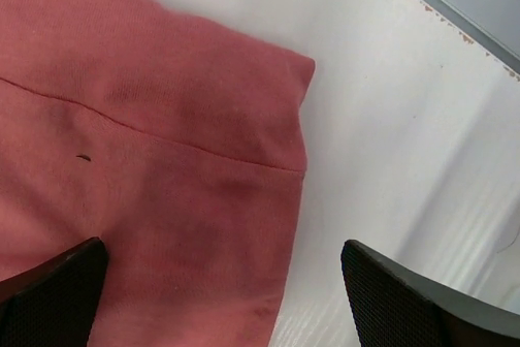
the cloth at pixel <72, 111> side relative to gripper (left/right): Left
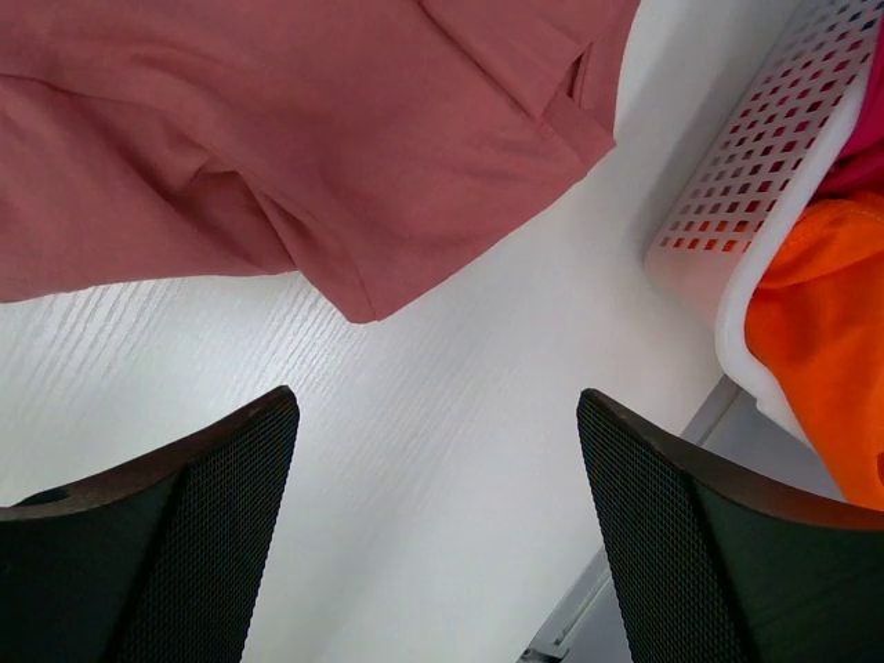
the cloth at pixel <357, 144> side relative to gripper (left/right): Left
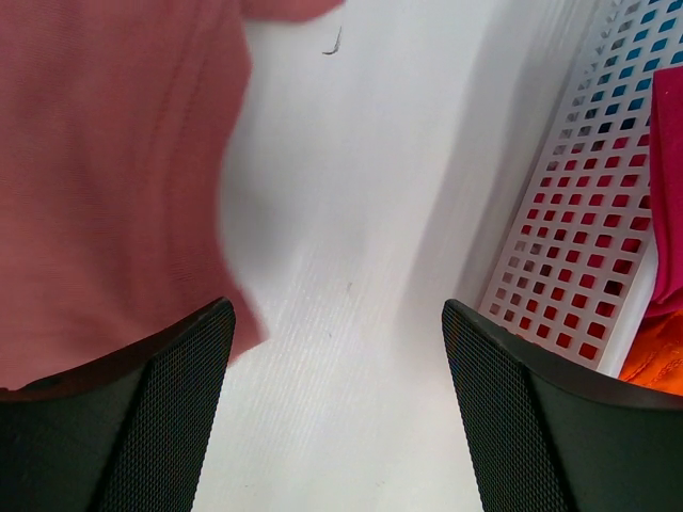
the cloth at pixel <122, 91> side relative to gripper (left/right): Left
